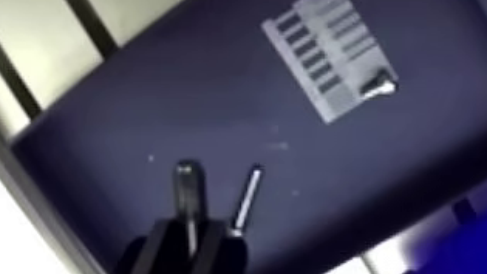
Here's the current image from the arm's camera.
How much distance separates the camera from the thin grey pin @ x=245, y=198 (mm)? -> ~261 mm
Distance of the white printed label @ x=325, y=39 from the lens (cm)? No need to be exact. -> ~24 cm
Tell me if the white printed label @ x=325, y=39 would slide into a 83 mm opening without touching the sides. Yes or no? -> yes
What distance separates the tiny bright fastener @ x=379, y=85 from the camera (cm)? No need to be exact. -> ~24 cm
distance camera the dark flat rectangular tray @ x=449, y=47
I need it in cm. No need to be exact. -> ~24 cm
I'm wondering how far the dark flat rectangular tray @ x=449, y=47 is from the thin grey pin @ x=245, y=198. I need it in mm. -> ~110 mm
